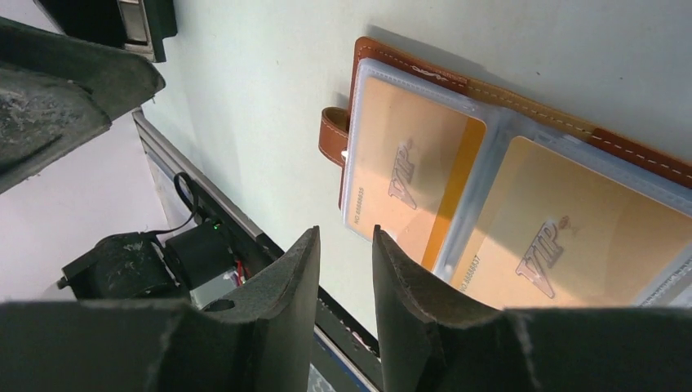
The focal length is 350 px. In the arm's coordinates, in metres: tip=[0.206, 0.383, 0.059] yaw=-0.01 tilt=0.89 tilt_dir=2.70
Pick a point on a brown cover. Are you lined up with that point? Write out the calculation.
Brown cover: pixel (673, 169)
Spot straight below the gripper: (398, 205)
Error right in the picture ≈ 0.086 m
Error up in the picture ≈ 0.050 m
Picture right, in the arm's axes = (cos(yaw), sin(yaw)) = (cos(-0.01), sin(-0.01)) = (1.000, -0.010)
Picture up, in the arm's axes = (-sin(yaw), cos(yaw)) = (0.010, 1.000)
Move = error right * picture right + error up * picture up = 0.086 * (1.000, -0.010) + 0.050 * (0.010, 1.000) = (0.086, 0.049) m
New position = tip + move = (0.206, 0.383) + (0.086, 0.049) = (0.292, 0.432) m
Distance to move = sqrt(0.086^2 + 0.049^2) = 0.099 m
Lined up (within 0.02 m)? 0.099 >= 0.02, so no
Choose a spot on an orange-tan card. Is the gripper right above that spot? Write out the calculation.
Orange-tan card: pixel (419, 139)
Spot straight below the gripper: (398, 205)
Error right in the picture ≈ 0.008 m
Error up in the picture ≈ 0.036 m
Picture right, in the arm's axes = (cos(yaw), sin(yaw)) = (cos(-0.01), sin(-0.01)) = (1.000, -0.010)
Picture up, in the arm's axes = (-sin(yaw), cos(yaw)) = (0.010, 1.000)
Move = error right * picture right + error up * picture up = 0.008 * (1.000, -0.010) + 0.036 * (0.010, 1.000) = (0.008, 0.036) m
New position = tip + move = (0.206, 0.383) + (0.008, 0.036) = (0.214, 0.419) m
Distance to move = sqrt(0.008^2 + 0.036^2) = 0.037 m
Lined up (within 0.02 m)? 0.037 >= 0.02, so no
